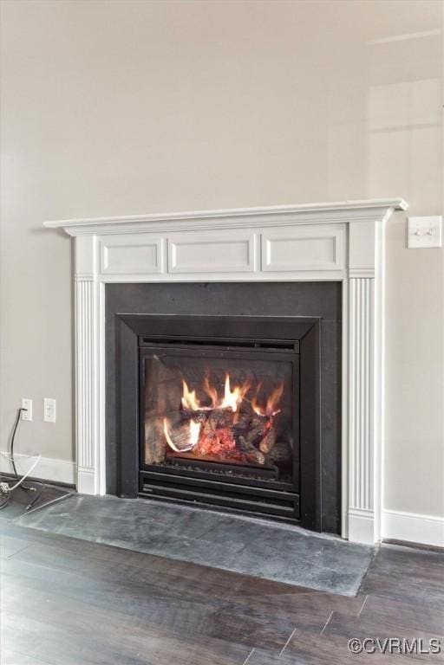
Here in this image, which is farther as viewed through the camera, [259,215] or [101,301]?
[101,301]

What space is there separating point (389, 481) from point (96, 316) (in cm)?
152

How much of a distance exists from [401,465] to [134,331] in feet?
4.31

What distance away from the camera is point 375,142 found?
244 cm

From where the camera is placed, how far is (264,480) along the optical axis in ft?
8.85

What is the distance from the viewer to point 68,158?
3100mm

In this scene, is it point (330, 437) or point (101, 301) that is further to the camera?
point (101, 301)

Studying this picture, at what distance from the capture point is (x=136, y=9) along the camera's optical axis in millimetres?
2887

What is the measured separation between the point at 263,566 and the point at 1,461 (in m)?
1.80

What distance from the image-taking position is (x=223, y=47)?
270cm

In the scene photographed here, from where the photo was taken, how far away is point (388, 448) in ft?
8.11

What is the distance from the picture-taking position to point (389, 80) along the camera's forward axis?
240 centimetres

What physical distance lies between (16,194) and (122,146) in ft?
2.29

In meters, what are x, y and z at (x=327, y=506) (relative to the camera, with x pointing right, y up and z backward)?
(0.42, -0.70, -2.53)

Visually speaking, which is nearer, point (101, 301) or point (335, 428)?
point (335, 428)

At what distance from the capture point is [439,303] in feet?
7.78

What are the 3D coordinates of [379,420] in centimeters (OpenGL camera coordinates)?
(61, -34, -246)

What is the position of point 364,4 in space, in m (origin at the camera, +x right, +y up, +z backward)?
(0.55, 1.26, -2.42)

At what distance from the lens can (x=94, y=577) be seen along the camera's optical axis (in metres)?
2.16

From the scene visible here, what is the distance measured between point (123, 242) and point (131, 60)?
85 cm

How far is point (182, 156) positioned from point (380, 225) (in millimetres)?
954
